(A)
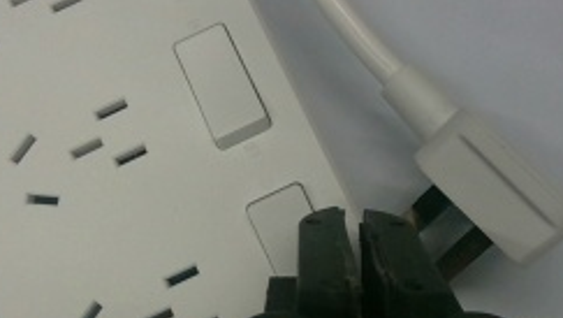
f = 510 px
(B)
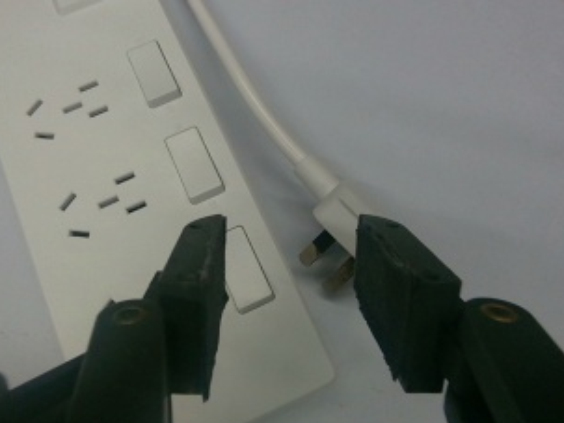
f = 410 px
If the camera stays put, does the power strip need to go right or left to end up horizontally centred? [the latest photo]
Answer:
Right.
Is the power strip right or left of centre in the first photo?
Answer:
Left.
